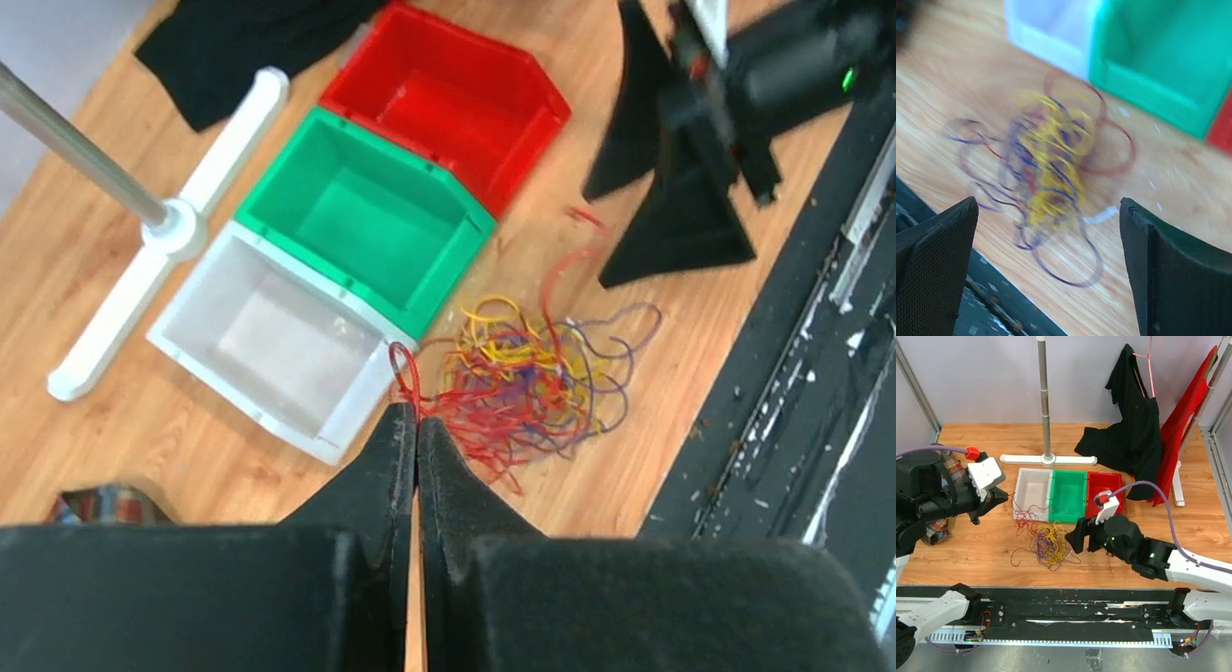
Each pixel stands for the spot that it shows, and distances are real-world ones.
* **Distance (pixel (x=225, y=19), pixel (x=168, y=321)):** 329 millimetres.
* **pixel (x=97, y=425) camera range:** 574 millimetres.
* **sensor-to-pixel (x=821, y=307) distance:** 508 millimetres.
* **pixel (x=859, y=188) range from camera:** 534 millimetres.
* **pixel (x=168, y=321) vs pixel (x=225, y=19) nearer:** Pixel (x=168, y=321).
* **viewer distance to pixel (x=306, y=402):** 548 millimetres.
